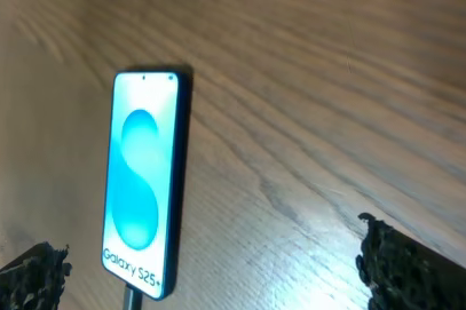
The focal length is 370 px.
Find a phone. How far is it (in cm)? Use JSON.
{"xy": [152, 90], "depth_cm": 25.9}
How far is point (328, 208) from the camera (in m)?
0.186
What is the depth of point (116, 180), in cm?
28.8
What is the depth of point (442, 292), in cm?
6.9
